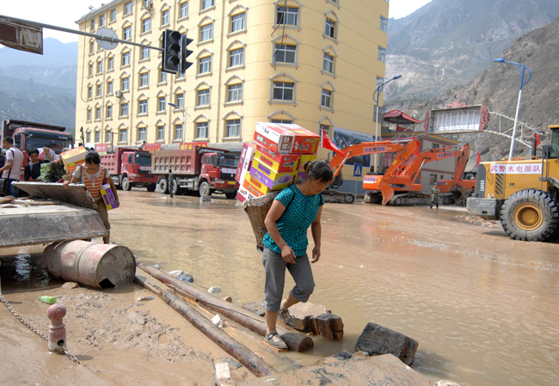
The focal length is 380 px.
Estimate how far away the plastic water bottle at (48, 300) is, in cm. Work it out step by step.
Edge pixels: (38, 299), (56, 300)
Real size ≈ 18.5 cm
Size in the image = √((56 − 38)² + (300 − 299)²) = 18 px
Distance = focal length × real size ÷ size in the image = 380 × 18.5 ÷ 18 = 390.6 cm
